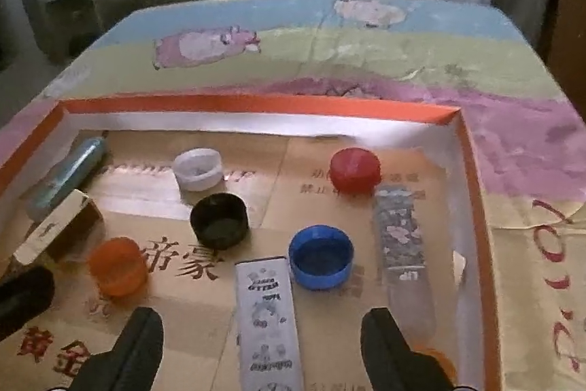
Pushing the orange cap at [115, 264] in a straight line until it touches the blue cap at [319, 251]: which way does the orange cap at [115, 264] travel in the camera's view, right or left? Right
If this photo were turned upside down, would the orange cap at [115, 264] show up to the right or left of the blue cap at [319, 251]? Right
